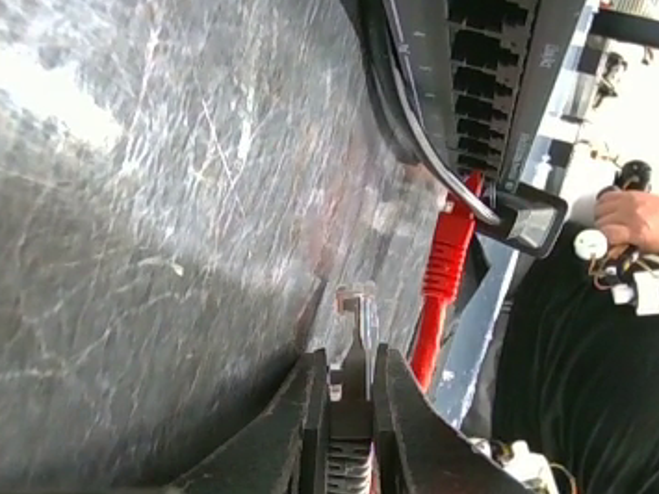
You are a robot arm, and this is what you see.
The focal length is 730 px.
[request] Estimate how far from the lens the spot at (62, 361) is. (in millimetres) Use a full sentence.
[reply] The range from the camera to the spot at (62, 361) is 69 mm.
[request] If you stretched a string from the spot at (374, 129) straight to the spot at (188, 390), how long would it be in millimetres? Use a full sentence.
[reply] In the real scene, the spot at (374, 129) and the spot at (188, 390) are separated by 70 mm, point to point.
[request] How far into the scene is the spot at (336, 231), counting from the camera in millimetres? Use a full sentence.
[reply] The spot at (336, 231) sits 143 mm from the camera.
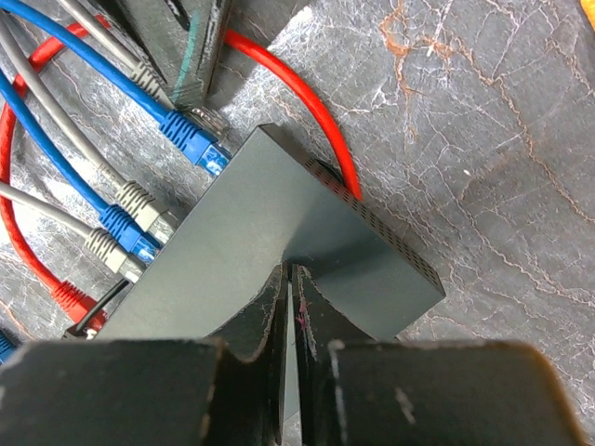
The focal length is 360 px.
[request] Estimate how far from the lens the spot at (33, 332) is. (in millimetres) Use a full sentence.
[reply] The range from the camera to the spot at (33, 332) is 240 mm.
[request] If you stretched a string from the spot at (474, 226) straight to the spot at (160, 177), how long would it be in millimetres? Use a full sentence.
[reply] In the real scene, the spot at (474, 226) and the spot at (160, 177) are separated by 154 mm, point to point.
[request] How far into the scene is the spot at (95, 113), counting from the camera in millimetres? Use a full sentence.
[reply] The spot at (95, 113) sits 179 mm from the camera.
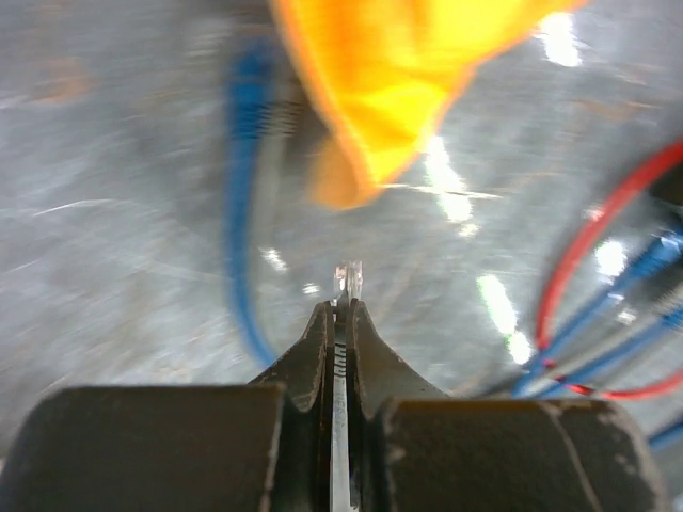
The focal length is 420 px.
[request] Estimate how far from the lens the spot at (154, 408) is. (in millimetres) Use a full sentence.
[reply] The range from the camera to the spot at (154, 408) is 33 mm.
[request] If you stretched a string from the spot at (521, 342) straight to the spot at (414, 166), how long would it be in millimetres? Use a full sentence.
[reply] In the real scene, the spot at (521, 342) and the spot at (414, 166) are separated by 145 mm, point to point.
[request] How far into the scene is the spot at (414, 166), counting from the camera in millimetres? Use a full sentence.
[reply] The spot at (414, 166) sits 201 mm from the camera.
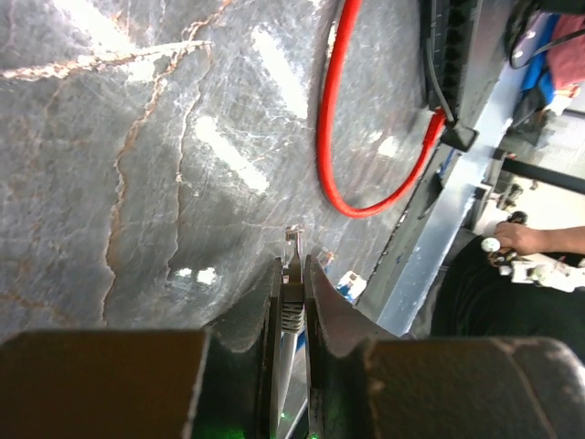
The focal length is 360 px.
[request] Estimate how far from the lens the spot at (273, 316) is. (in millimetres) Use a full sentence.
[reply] The range from the camera to the spot at (273, 316) is 106 mm.
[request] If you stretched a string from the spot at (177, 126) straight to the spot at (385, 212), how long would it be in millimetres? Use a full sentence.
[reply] In the real scene, the spot at (177, 126) and the spot at (385, 212) are separated by 237 mm, point to point.
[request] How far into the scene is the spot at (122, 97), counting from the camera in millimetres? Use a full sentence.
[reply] The spot at (122, 97) sits 84 mm from the camera.
